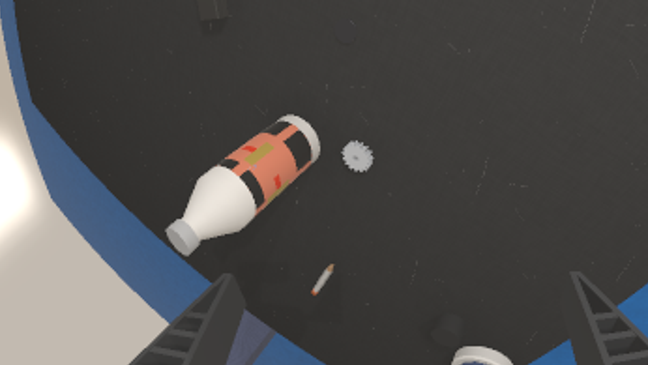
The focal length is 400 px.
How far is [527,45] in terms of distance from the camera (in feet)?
0.854

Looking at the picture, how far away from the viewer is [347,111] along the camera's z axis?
0.394 meters

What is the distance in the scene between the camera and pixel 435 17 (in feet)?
0.957

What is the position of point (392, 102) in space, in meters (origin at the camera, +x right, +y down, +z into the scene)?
(0.061, -0.074, 0.358)

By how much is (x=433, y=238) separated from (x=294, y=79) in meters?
0.226

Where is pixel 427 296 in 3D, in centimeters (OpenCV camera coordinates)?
(12.8, 14.7, 48.5)

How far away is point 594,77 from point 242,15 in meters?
0.347

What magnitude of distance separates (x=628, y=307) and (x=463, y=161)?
117.7 cm

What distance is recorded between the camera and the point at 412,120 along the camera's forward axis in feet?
1.170

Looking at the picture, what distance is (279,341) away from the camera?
8.818 feet

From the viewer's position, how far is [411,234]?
17.28 inches

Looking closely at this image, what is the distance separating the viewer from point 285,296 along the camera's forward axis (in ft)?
2.296

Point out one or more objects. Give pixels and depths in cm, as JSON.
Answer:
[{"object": "gear", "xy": [358, 156], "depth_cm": 40.7}, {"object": "bottle", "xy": [246, 182], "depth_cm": 36.4}]

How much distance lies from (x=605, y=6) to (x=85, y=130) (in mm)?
1020

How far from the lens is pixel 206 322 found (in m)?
0.105
